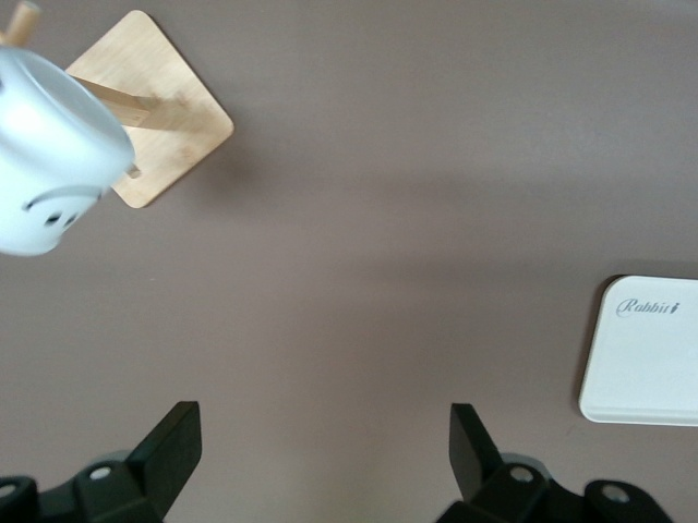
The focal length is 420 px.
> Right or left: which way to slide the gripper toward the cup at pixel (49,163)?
left
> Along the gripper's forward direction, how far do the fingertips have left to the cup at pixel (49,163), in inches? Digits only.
2.8
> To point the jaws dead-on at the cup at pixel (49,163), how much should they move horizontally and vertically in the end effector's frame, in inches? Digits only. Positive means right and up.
(-6.0, 4.4)
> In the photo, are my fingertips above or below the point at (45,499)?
above
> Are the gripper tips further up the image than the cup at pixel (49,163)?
no
